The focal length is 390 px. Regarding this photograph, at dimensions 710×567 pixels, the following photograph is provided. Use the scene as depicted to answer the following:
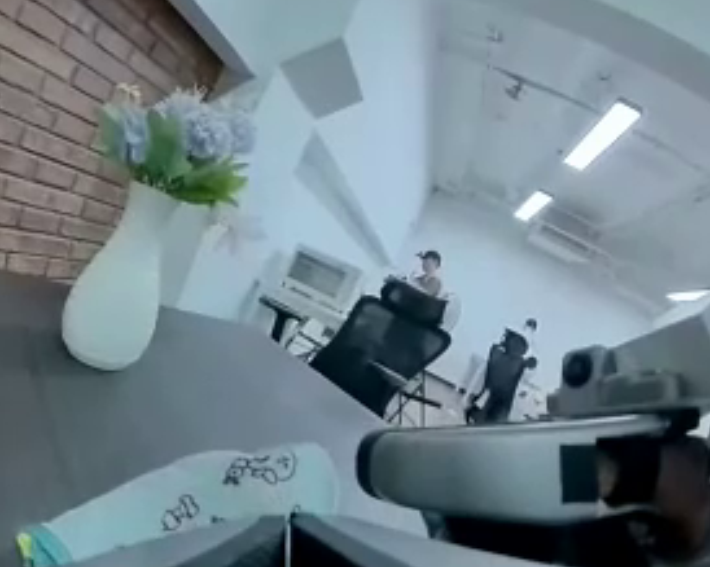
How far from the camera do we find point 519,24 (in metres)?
2.547

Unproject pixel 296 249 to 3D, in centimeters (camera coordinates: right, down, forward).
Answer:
(-33.7, -20.1, 228.5)

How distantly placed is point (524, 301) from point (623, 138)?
2.717 meters

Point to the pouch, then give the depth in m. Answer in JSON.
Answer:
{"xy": [190, 498], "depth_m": 0.190}

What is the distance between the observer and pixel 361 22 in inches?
46.78

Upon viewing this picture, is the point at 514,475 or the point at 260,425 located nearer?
the point at 514,475

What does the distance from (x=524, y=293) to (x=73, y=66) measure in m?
5.688

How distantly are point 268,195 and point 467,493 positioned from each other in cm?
142.0

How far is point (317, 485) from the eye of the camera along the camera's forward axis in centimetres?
22.2

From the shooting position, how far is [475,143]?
15.433ft

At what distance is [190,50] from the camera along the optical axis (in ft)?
3.318

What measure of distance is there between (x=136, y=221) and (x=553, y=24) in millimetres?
1669

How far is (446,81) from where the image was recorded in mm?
3643

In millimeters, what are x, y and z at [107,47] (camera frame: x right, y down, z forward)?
(-558, -584, 756)

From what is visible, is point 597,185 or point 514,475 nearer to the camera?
point 514,475

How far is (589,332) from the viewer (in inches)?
209.87

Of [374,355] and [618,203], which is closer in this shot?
[374,355]

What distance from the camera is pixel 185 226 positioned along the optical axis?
115.0cm
